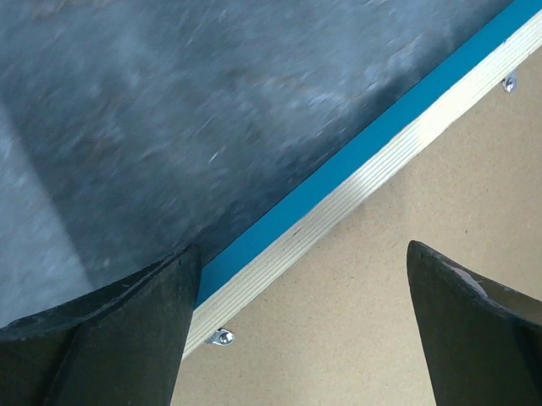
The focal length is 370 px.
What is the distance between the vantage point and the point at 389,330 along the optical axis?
213 millimetres

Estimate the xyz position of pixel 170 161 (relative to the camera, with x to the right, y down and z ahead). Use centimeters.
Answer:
(-3.6, -1.5, 13.6)

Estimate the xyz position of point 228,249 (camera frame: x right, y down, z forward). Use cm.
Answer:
(-1.7, 2.0, 15.5)

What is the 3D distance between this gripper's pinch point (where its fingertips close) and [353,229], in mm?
38

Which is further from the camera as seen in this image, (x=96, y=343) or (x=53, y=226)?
(x=53, y=226)

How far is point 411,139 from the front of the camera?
0.490ft

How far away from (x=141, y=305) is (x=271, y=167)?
0.074 m

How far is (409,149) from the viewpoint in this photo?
15.1 centimetres

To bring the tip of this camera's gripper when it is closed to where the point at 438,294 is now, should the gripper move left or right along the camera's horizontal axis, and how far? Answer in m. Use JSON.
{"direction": "right", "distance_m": 0.037}

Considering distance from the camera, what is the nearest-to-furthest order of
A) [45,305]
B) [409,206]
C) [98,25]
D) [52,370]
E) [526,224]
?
[52,370] < [98,25] < [45,305] < [409,206] < [526,224]

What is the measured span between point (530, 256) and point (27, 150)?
283mm

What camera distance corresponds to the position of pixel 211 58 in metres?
0.126

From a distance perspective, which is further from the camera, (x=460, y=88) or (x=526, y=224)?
(x=526, y=224)

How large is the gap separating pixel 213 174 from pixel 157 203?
2.3 centimetres

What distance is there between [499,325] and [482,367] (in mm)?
15

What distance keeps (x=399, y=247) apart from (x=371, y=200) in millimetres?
38

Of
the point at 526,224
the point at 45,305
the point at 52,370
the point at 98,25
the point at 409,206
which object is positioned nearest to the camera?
the point at 52,370

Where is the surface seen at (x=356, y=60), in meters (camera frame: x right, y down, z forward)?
(0.034, -0.057, 0.142)

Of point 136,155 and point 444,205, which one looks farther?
point 444,205

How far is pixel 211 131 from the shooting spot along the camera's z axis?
0.446 feet

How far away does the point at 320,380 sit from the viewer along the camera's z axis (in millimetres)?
211

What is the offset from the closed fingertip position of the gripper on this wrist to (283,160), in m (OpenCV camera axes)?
(-0.008, -0.036, 0.001)

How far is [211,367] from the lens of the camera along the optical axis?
7.05 inches

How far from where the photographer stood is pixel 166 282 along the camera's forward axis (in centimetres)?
11.4

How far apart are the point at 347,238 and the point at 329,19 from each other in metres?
0.096

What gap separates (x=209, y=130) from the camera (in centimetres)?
13.6

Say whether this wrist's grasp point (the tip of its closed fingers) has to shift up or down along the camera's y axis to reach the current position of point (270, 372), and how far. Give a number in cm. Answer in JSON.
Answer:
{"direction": "down", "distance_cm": 7.1}
